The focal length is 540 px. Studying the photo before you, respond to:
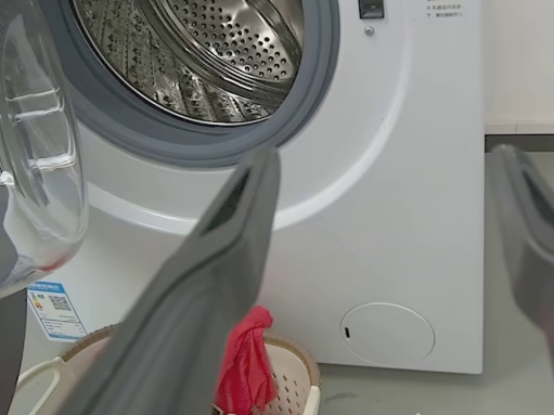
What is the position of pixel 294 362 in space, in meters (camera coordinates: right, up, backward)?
(0.020, -0.163, -0.605)

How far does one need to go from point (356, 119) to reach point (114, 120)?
27.6 centimetres

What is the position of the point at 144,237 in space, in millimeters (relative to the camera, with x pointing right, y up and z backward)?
(-152, -32, -676)

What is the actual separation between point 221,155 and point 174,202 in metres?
0.097

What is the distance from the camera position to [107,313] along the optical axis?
787 mm

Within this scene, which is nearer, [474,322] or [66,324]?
[474,322]

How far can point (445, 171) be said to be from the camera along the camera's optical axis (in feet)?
1.643

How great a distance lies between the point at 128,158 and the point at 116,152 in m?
0.015

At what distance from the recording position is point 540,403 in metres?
0.636

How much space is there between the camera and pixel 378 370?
0.735 meters

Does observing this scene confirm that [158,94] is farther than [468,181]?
Yes

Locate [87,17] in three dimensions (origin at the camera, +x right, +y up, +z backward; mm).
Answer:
(-216, 219, -634)

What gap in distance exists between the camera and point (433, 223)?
541 mm

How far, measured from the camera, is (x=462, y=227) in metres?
0.533

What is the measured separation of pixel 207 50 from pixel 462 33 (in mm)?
619

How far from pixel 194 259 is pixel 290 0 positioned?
2.672ft

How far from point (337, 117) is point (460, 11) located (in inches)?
6.46

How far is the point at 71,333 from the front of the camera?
2.754ft

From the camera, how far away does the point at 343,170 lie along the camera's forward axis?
0.554 meters

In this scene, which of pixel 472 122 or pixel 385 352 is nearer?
pixel 472 122

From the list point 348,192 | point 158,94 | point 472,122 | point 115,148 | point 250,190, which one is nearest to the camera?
point 250,190

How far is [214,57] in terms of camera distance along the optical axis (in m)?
0.956

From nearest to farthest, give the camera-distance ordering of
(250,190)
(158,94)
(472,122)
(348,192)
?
(250,190) < (472,122) < (348,192) < (158,94)
